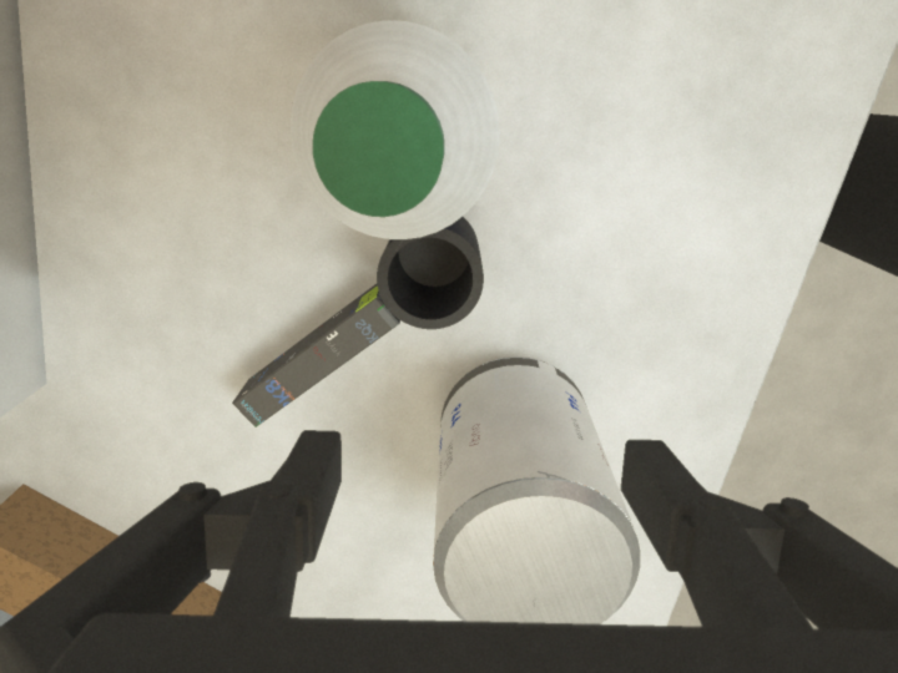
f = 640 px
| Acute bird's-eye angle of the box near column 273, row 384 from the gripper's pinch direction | 39° |
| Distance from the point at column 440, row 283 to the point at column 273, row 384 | 0.09 metres |
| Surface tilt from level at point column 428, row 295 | 89° |
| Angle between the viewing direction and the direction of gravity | 22° |
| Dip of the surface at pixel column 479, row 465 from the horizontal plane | 90° |
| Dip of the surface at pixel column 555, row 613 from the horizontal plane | 0° |
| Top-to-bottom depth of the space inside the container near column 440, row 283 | 0.04 metres |
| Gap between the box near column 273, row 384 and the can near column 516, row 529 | 0.05 metres |
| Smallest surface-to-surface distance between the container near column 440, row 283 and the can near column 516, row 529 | 0.04 metres |
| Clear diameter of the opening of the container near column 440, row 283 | 0.03 metres |
